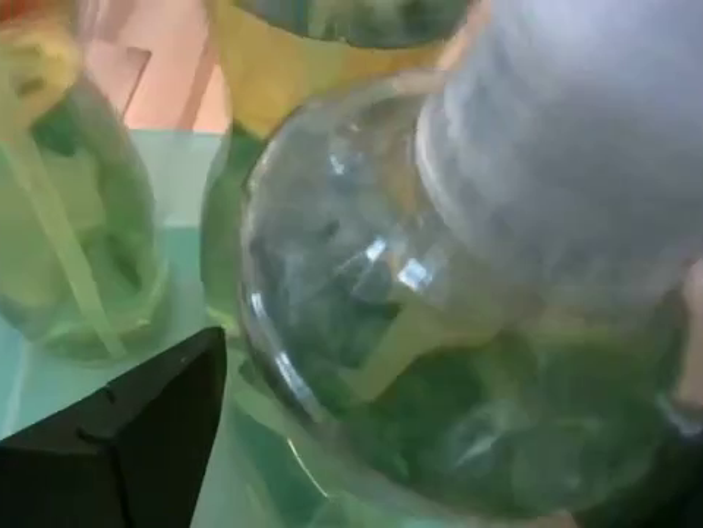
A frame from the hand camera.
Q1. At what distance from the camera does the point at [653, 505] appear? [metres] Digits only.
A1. 0.066

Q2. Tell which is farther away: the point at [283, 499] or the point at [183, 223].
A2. point at [183, 223]

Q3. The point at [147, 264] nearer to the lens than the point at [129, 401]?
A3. no

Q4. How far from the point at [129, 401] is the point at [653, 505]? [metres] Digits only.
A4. 0.076

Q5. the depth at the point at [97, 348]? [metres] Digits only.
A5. 0.215

